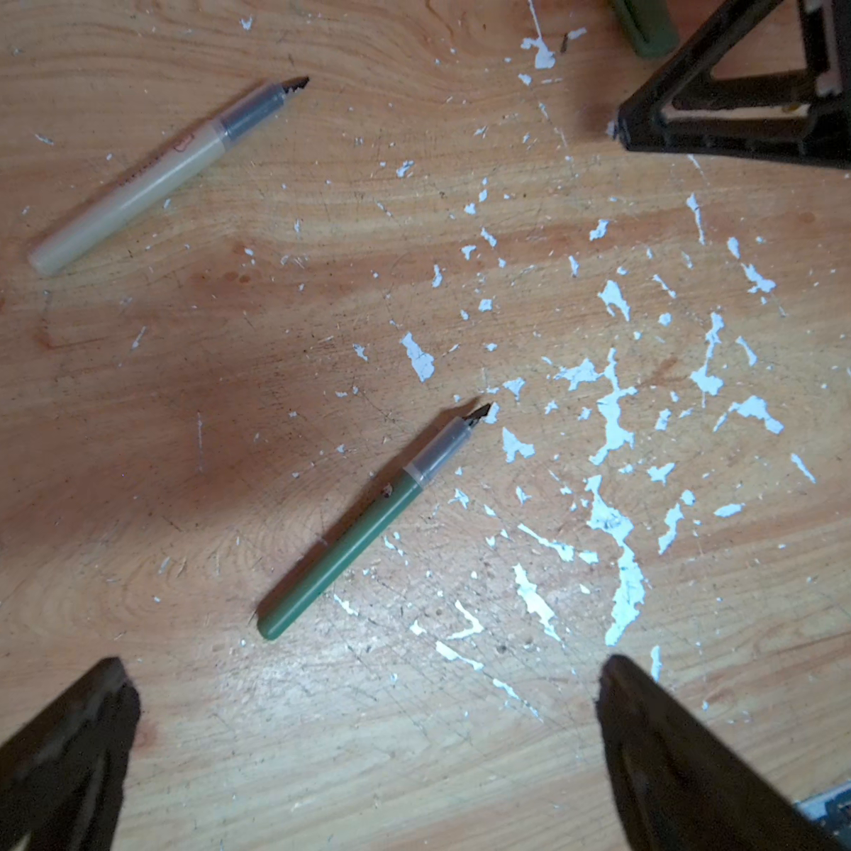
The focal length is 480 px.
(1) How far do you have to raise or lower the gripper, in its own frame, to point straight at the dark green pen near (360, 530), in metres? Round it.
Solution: 0.04 meters down
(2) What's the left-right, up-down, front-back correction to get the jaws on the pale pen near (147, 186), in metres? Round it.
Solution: 0.08 meters to the left, then 0.08 meters up, then 0.13 meters forward
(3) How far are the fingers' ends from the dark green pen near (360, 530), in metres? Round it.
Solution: 0.09 meters
